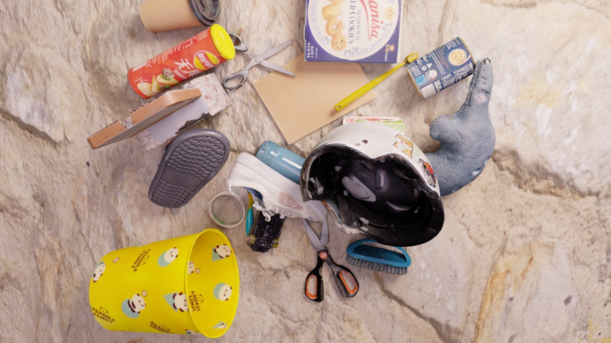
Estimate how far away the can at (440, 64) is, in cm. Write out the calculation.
Opposite edges: (413, 82), (470, 52)
Real size parallel to the image plane ≈ 12.2 cm
Apparent size = √((470 - 413)² + (82 - 52)²) = 64 px
Focal length ≈ 440 px
Distance = focal length × real size / apparent size = 440 × 12.2 / 64 = 83.9 cm
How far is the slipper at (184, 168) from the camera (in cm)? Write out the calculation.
Opposite edges: (151, 201), (220, 132)
Real size parallel to the image plane ≈ 20.3 cm
Apparent size = √((220 - 151)² + (201 - 132)²) = 98 px
Distance = focal length × real size / apparent size = 440 × 20.3 / 98 = 91.1 cm
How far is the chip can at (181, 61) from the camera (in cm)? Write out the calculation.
Opposite edges: (131, 87), (230, 38)
Real size parallel to the image plane ≈ 22.0 cm
Apparent size = √((230 - 131)² + (87 - 38)²) = 110 px
Distance = focal length × real size / apparent size = 440 × 22.0 / 110 = 88.0 cm
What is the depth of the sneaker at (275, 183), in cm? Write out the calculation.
Opposite edges: (234, 163), (323, 220)
Real size parallel to the image plane ≈ 21.6 cm
Apparent size = √((323 - 234)² + (220 - 163)²) = 106 px
Distance = focal length × real size / apparent size = 440 × 21.6 / 106 = 89.7 cm
